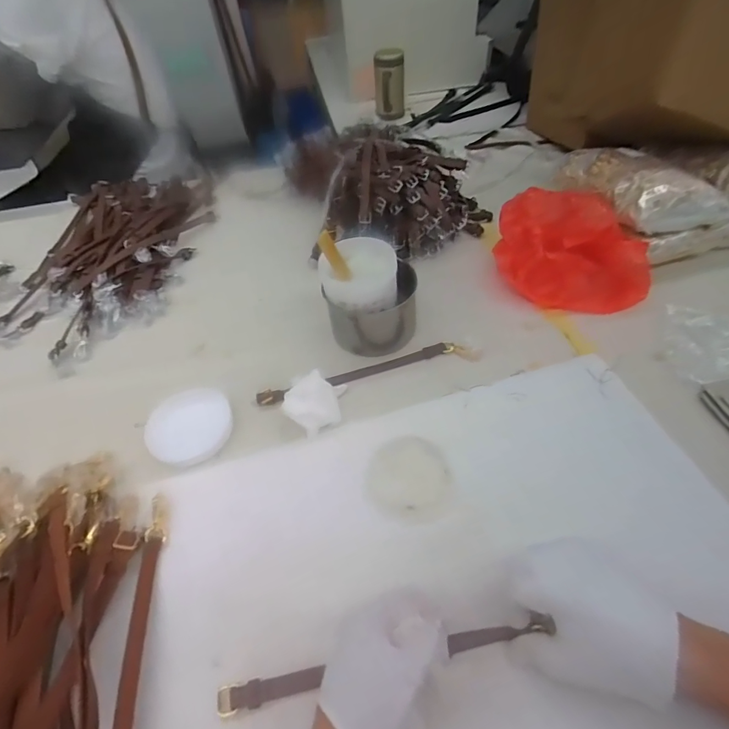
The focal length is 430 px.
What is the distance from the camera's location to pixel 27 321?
0.769 meters

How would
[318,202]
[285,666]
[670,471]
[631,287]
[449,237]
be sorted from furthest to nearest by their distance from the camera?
[318,202] > [449,237] > [631,287] > [670,471] > [285,666]

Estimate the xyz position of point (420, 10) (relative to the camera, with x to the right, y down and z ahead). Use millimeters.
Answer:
(169, -1073, 1299)

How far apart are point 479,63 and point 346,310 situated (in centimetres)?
136.4

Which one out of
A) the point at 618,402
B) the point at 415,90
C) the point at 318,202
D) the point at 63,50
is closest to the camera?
the point at 618,402

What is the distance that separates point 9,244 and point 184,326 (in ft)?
1.862

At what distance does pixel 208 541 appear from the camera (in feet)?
1.584

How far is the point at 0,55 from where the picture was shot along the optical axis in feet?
3.425

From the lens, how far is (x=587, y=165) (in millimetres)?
810

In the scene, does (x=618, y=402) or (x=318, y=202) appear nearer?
(x=618, y=402)

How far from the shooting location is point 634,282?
68.0 centimetres

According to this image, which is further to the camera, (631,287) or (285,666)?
(631,287)

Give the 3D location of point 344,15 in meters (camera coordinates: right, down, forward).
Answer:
(-0.060, -1.044, 1.284)

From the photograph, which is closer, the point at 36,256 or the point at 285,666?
the point at 285,666

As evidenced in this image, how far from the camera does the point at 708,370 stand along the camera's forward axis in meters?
0.642

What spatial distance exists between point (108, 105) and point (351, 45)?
0.734 metres

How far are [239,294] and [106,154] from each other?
87.5 centimetres

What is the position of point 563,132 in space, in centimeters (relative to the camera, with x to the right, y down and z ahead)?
(50.2, -58.6, 108.1)

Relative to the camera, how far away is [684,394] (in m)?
0.572

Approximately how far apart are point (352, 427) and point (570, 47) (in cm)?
106.2

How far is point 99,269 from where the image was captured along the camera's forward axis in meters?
0.813

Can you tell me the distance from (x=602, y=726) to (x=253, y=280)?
2.432 ft

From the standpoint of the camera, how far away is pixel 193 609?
1.429 ft
